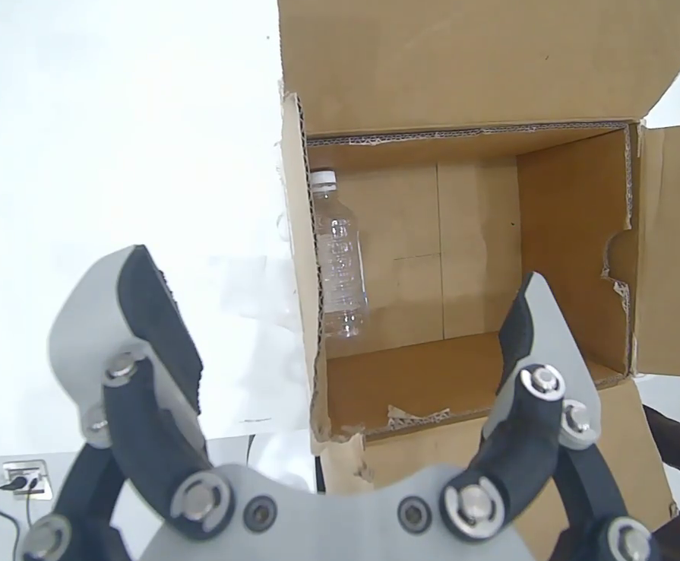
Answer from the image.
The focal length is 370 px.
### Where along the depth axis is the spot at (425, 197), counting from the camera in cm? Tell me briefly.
Looks like 43.1 cm.

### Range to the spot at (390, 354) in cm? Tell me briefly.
Roughly 43.3 cm.

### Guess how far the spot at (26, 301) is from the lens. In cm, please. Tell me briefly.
37.6 cm from the camera.

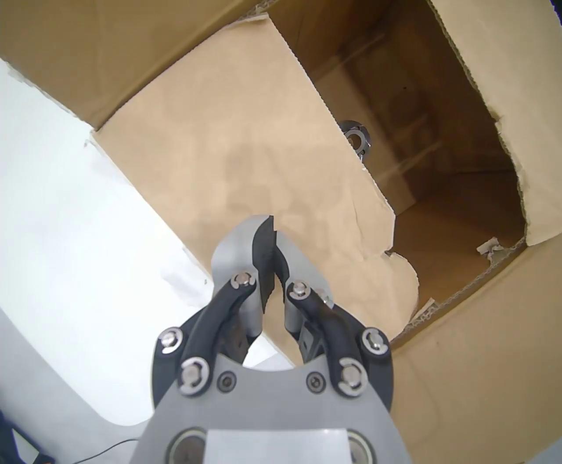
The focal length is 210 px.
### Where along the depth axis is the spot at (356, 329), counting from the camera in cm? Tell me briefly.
Looks like 7.9 cm.

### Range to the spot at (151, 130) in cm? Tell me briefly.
Roughly 11.9 cm.

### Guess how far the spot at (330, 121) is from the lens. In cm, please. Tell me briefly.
12.8 cm from the camera.

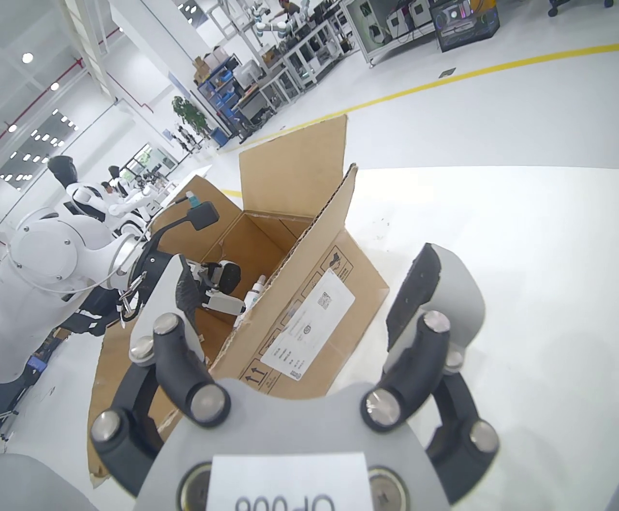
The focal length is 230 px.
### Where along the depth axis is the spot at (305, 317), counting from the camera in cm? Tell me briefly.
Looks like 26.6 cm.

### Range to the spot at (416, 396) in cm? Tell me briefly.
Roughly 6.0 cm.

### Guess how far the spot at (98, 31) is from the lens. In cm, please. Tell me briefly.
510.2 cm from the camera.

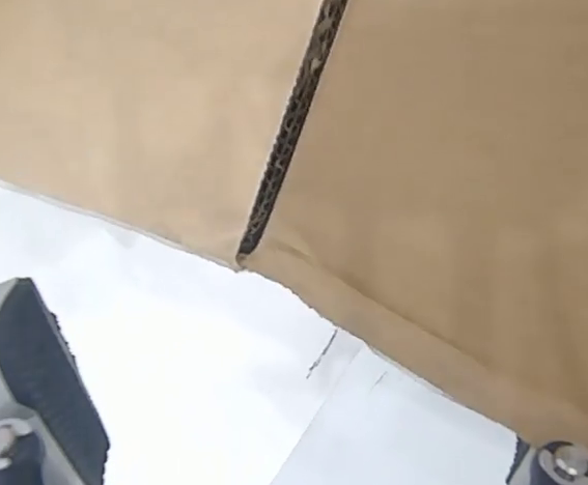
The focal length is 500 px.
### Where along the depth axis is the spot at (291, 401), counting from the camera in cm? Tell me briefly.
Looks like 31.2 cm.

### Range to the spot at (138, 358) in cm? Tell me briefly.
Roughly 32.1 cm.

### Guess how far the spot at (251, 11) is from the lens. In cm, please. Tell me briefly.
13.9 cm from the camera.

